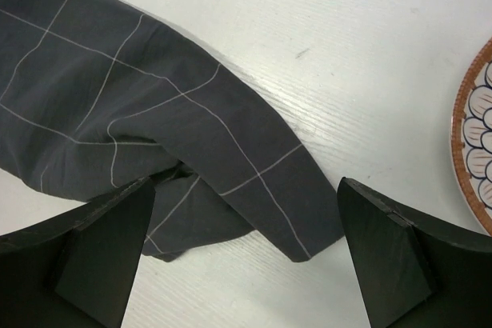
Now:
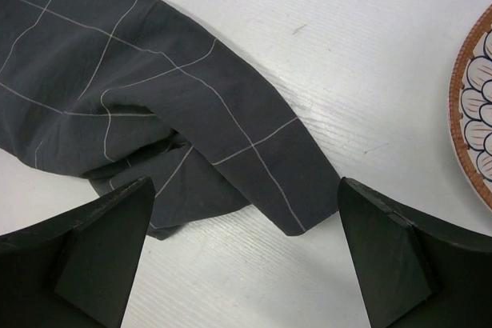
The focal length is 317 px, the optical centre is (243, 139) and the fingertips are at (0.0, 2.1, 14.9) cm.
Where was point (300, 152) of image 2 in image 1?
[304, 178]
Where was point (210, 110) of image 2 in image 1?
[217, 141]
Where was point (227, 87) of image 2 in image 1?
[232, 115]
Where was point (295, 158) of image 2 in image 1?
[300, 185]
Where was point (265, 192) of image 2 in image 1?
[271, 221]
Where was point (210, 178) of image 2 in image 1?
[216, 206]
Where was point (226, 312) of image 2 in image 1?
out of view
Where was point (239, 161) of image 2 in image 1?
[246, 190]
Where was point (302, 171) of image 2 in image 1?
[307, 198]
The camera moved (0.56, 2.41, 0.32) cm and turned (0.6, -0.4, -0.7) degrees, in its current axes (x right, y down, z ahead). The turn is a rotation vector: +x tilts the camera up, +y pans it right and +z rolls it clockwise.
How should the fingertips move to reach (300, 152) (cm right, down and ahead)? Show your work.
Same point in image 1: (304, 178)
Lens distortion: small
Corrected for the turn = (304, 178) rotated by (-0.6, 0.4, 0.7) degrees = (306, 182)
Disparity in y = 182 - 152 = 30 px
Pixels from centre = 182 - 139 = 43 px
Depth = (focal length * move down - pixels from centre * move ahead) / disparity = (317 * 2.41 - 43 * 0.32) / 30 = (763.97 - 13.76) / 30 = 750.21 / 30 = 25.0 cm
Right of the camera = (x - centre x) * depth / focal length = (300 - 243) * 25.0 / 317 = 4.5 cm
Down from the camera = (y - centre y) * depth / focal length = (152 - 139) * 25.0 / 317 = 1.0 cm
Offset = (right, down, depth) - fingertips = (4.5, 1.0, 25.0) - (0.0, 2.1, 14.9) = (4.5, -1.1, 10.1) cm
Between the fingers? no
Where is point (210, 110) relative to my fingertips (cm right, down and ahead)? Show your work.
Same point in image 1: (217, 141)
Lens distortion: small
Corrected for the turn = (217, 141) rotated by (-0.6, 0.4, 0.7) degrees = (219, 144)
Disparity in y = 144 - 110 = 34 px
Pixels from centre = 144 - 139 = 5 px
Depth = (focal length * move down - pixels from centre * move ahead) / disparity = (317 * 2.41 - 5 * 0.32) / 34 = (763.97 - 1.6) / 34 = 762.37 / 34 = 22.4 cm
Right of the camera = (x - centre x) * depth / focal length = (210 - 243) * 22.4 / 317 = -2.3 cm
Down from the camera = (y - centre y) * depth / focal length = (110 - 139) * 22.4 / 317 = -2.0 cm
Offset = (right, down, depth) - fingertips = (-2.3, -2.0, 22.4) - (0.0, 2.1, 14.9) = (-2.3, -4.1, 7.5) cm
Between the fingers? no
